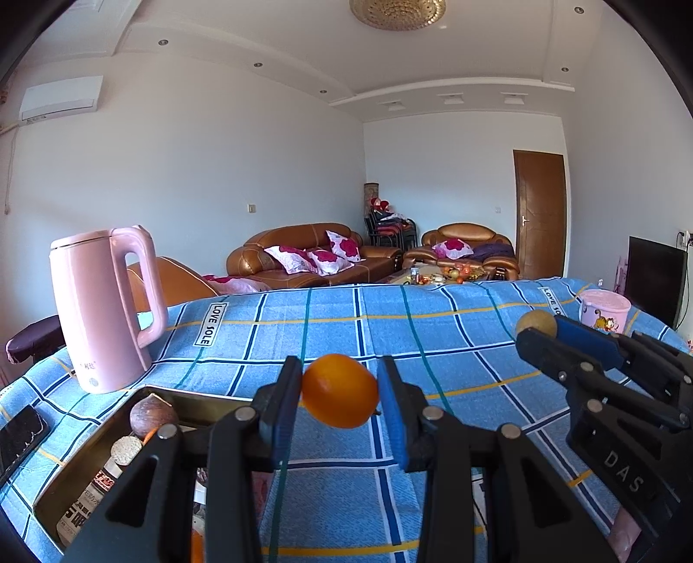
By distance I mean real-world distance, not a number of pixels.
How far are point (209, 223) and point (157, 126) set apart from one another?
1.118 metres

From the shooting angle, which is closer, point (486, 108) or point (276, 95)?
point (276, 95)

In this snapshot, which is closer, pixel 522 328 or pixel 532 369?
pixel 522 328

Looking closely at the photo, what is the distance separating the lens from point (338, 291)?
439 millimetres

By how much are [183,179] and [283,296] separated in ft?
7.339

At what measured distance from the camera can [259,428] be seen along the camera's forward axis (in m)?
0.074

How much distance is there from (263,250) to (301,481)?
2.390 meters

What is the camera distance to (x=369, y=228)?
403.6 centimetres

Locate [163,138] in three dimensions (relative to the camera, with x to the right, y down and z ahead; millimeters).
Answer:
(-1548, -1392, 1640)

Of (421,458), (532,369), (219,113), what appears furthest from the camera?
(219,113)

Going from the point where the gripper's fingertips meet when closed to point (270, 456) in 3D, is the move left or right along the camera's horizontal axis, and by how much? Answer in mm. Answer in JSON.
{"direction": "left", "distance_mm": 20}

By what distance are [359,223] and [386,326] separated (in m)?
4.134

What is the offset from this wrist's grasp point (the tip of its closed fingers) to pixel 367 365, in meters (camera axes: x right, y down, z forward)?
(0.035, 0.049, 0.183)

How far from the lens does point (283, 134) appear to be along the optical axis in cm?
278.3

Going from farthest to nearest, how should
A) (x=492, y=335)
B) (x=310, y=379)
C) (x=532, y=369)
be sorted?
(x=492, y=335)
(x=532, y=369)
(x=310, y=379)

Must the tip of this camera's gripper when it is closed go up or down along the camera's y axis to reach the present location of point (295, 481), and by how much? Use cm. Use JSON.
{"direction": "down", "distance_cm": 10.7}

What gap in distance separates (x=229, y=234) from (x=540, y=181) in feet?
14.201

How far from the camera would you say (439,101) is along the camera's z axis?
296.9 cm

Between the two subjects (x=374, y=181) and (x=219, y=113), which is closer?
(x=219, y=113)

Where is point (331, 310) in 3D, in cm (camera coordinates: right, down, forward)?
(-1.1, 2.2, 40.5)

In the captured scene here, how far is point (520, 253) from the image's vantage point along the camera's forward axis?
10.985 ft

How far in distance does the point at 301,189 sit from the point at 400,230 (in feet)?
5.075

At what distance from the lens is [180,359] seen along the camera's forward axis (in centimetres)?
32.8

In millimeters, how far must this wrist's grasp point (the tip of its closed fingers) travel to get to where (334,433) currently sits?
121

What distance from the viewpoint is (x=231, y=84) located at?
200.5cm

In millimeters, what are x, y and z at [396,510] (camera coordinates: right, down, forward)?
(39, 145, 133)

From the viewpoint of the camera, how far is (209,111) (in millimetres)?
1926
